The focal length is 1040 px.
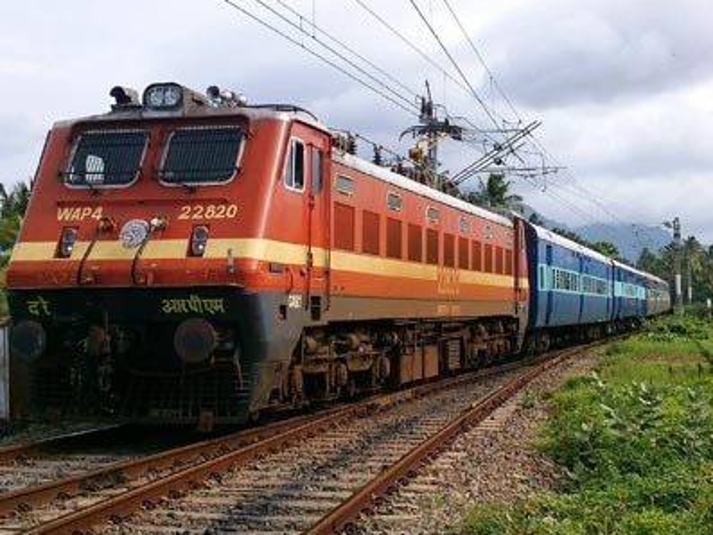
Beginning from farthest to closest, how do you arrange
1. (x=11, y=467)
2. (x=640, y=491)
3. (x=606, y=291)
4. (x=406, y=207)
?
(x=606, y=291)
(x=406, y=207)
(x=11, y=467)
(x=640, y=491)

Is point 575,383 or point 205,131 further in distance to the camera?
point 575,383

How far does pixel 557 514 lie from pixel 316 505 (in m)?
1.81

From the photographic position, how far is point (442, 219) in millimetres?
17386

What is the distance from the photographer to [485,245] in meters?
20.6

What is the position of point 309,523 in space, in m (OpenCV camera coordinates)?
(-0.32, 1.78, 7.25)

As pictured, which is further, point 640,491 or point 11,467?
point 11,467

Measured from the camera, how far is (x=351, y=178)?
13.0 metres

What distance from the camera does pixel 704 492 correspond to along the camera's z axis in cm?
733

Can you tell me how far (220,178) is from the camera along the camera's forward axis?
1080 centimetres

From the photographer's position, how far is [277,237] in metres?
10.8

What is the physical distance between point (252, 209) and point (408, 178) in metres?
6.03

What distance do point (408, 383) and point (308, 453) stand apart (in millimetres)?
7734

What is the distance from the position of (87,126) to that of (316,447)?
4386 mm

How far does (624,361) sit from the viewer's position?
21376 millimetres

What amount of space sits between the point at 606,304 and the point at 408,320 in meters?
24.6

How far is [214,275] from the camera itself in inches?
404

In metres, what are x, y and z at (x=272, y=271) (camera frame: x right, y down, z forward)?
(-0.86, 0.05, 10.60)

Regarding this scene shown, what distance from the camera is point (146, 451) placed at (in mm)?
10823

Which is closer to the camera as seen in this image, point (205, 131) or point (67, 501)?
point (67, 501)

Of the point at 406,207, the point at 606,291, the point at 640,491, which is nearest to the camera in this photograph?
the point at 640,491

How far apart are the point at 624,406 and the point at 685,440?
76.3 inches

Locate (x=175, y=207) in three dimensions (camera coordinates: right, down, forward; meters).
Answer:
(-1.88, -0.62, 10.76)
